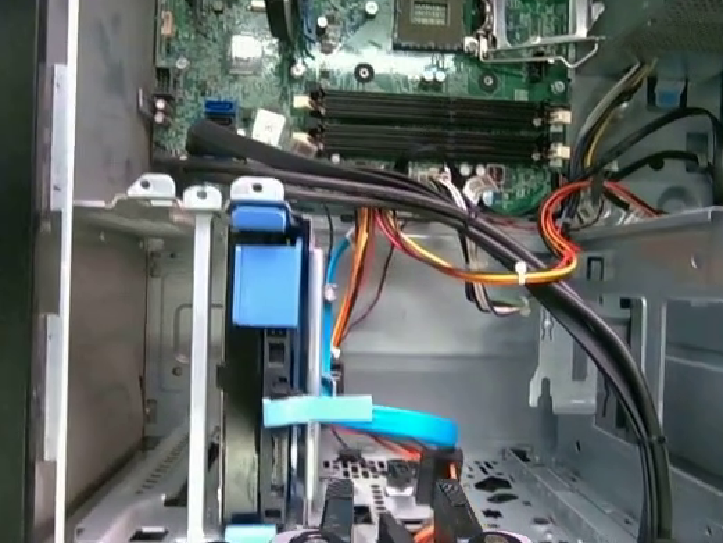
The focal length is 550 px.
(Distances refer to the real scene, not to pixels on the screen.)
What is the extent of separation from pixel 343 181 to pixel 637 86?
0.196 m

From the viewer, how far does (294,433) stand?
0.188 metres

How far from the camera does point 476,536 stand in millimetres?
110

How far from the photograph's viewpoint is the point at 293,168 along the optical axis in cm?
25.4

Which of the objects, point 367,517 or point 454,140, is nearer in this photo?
point 367,517

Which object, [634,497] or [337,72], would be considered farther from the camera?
[337,72]

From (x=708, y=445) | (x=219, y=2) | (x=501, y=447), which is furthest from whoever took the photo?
(x=501, y=447)

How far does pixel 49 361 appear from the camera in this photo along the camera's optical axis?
6.56 inches

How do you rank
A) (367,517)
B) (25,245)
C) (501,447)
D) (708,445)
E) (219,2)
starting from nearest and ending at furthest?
(25,245) < (708,445) < (367,517) < (219,2) < (501,447)

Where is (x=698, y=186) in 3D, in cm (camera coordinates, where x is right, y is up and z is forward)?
(21.6, 5.4, 34.9)

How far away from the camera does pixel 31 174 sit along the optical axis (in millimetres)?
160

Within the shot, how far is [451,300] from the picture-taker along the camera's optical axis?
34.7 cm

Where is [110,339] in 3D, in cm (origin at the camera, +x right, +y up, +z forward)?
(-12.3, -3.3, 26.8)

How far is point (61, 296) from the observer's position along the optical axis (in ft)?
0.548

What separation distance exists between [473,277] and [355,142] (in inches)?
4.64

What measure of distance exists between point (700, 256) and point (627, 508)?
127 millimetres

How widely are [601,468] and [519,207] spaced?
0.153 m

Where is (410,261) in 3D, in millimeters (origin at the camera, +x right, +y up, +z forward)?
(31, 6, 346)

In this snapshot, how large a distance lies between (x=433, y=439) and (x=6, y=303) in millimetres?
138

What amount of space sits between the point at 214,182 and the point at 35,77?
102mm

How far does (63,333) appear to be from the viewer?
167 millimetres

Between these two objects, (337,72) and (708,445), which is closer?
(708,445)

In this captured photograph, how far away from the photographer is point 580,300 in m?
0.242
